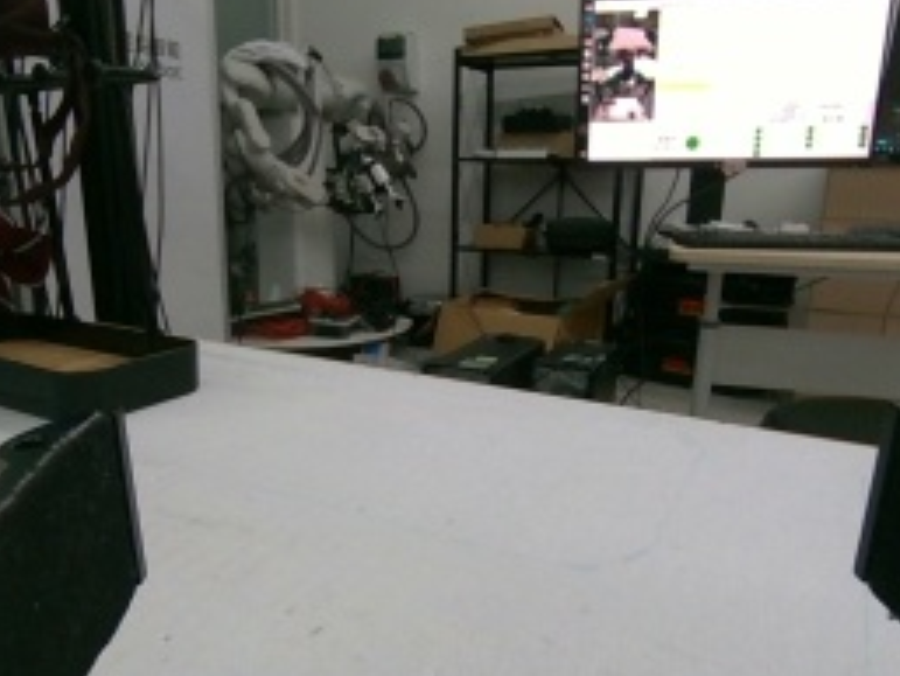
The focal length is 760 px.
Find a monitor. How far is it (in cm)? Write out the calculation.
Position in the image: (730, 75)
Edge pixels: (579, 75), (880, 75)
Size in the image = 880 - 579 = 301 px
True size: about 59.2 cm
Distance from the camera = focal length * true size / size in the image = 760 * 59.2 / 301 = 149.5 cm
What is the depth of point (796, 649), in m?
0.23
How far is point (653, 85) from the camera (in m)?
1.62
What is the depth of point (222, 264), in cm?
253.3
